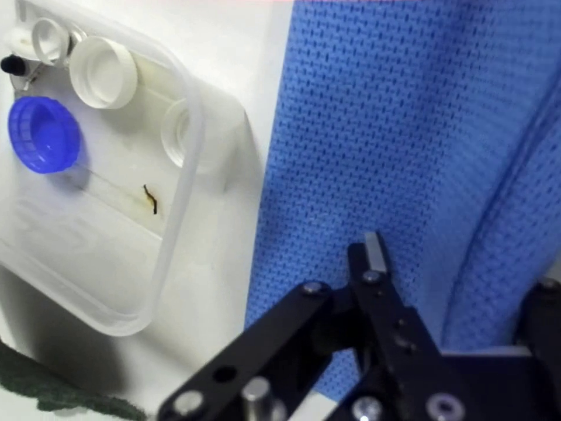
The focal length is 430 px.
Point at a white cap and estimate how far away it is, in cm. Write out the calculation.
Location: (103, 76)
Endpoints: (103, 38), (103, 108)
Size in pixels = 108 - 38 = 70 px
Physical size ≈ 3.2 cm
Distance = focal length · physical size / size in pixels = 430 · 3.2 / 70 = 19.7 cm
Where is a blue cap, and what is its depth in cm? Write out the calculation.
Location: (44, 127)
Endpoints: (44, 97), (44, 173)
Size in pixels = 173 - 97 = 76 px
Physical size ≈ 4.0 cm
Distance = focal length · physical size / size in pixels = 430 · 4.0 / 76 = 22.6 cm
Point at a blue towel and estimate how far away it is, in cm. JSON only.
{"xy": [464, 107], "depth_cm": 14.7}
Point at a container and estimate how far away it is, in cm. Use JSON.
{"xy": [67, 224], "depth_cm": 25.0}
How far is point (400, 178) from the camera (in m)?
0.164
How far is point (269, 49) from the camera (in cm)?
18.3
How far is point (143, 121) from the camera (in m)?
0.214
